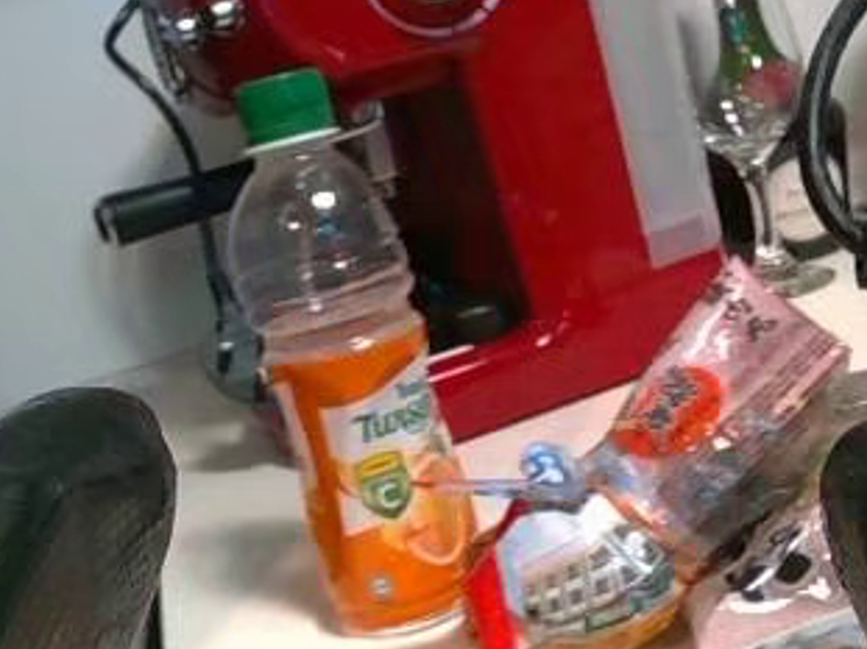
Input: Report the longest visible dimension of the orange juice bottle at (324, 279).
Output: 18.0cm
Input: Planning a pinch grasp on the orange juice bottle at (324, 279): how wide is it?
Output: 5.2cm
